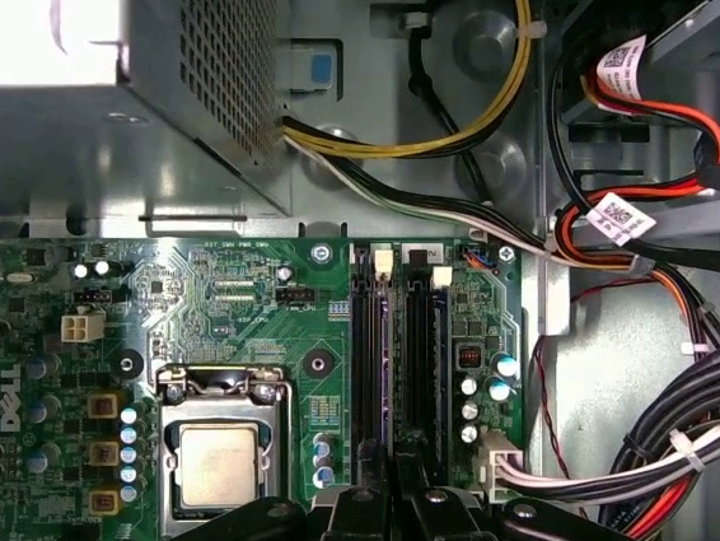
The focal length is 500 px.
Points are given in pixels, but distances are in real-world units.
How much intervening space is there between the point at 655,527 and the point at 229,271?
0.544 feet

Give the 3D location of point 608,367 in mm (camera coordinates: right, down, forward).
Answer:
(106, 41, 213)

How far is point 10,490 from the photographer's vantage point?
0.197 meters

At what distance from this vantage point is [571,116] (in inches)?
7.77

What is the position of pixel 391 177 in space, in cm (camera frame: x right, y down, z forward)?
(1.3, -3.8, 20.3)

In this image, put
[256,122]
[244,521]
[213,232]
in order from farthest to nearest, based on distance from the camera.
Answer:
[213,232] > [256,122] > [244,521]

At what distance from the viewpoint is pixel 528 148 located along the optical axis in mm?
207

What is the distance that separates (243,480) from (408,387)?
7.3cm

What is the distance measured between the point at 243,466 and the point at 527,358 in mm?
120

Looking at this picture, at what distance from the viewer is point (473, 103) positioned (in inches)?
8.21

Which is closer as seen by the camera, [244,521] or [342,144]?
[244,521]

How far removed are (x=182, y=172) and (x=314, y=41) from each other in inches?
4.92

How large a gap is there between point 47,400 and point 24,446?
0.068ft

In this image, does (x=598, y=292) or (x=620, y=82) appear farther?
(x=598, y=292)

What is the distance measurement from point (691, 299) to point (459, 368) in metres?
0.081

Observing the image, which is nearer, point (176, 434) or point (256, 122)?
point (256, 122)

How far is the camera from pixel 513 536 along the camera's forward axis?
0.097 m

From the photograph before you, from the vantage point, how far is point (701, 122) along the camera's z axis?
0.416 feet

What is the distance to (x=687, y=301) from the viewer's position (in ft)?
0.540

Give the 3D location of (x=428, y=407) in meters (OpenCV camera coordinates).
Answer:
(0.025, 0.051, 0.189)

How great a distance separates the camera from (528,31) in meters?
0.149

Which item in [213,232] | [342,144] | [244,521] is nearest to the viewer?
[244,521]

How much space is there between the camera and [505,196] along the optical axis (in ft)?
0.679
